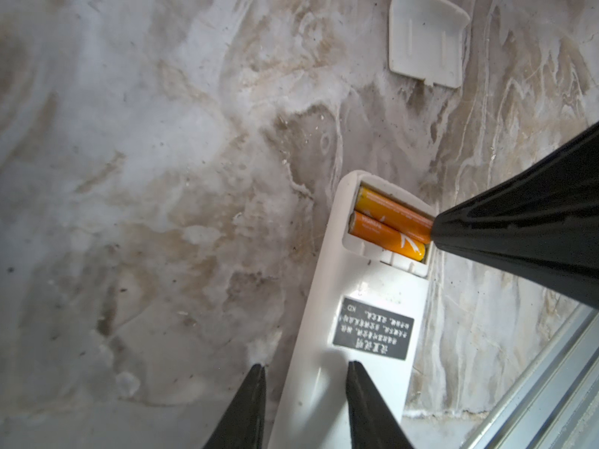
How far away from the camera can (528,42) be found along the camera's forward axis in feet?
0.55

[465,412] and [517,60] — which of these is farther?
[517,60]

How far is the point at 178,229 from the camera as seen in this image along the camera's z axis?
0.09 m

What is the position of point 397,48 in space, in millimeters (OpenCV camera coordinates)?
(49, -83, 130)

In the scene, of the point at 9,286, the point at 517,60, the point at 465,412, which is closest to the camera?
the point at 9,286

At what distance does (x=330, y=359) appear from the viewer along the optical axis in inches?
3.65

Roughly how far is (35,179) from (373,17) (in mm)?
150

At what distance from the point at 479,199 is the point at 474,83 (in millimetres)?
88

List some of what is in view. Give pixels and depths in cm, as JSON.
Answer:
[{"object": "black label", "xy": [374, 328], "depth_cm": 9.9}, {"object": "loose white battery cover", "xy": [426, 42], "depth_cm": 13.6}]

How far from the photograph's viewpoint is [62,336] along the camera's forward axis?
82mm

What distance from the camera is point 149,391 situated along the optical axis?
8.9 cm

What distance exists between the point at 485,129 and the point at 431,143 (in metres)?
0.04

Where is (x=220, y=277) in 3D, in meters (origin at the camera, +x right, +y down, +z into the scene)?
(-0.031, 0.019, 0.098)

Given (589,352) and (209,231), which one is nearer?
(209,231)

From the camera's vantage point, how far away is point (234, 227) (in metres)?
0.10

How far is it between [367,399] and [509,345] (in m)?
0.14

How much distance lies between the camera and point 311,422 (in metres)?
0.09

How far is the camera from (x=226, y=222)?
10.0 centimetres
